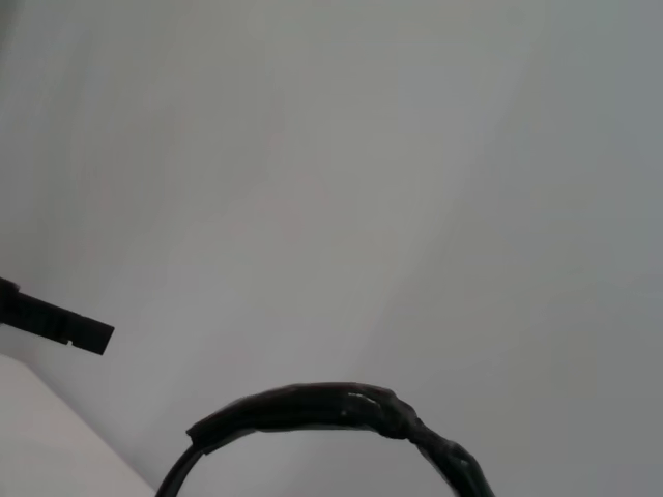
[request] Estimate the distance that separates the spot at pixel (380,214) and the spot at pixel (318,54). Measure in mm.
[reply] 172
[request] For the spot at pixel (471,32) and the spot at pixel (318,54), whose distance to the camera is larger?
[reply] spot at pixel (318,54)
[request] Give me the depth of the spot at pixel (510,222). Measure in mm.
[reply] 449
